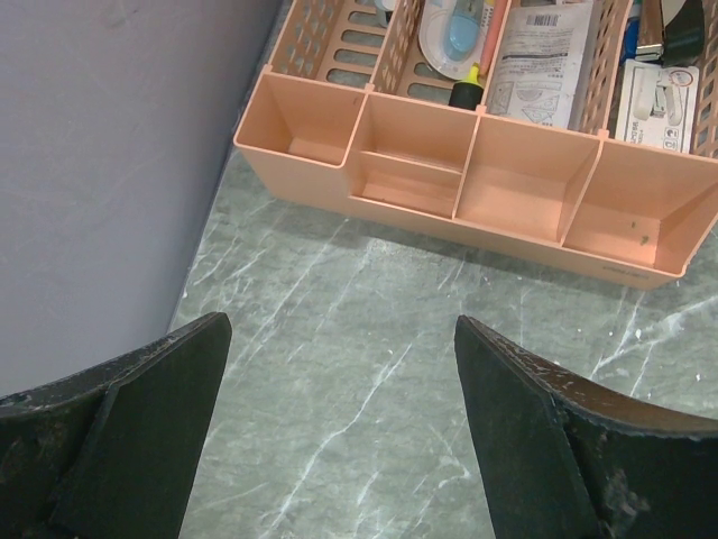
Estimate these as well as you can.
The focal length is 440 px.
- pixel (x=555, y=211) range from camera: 0.333 m
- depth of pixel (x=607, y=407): 0.068 m
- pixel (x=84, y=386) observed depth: 0.088 m
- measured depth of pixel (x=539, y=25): 0.394 m
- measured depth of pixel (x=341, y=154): 0.393 m
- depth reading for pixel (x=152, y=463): 0.103 m
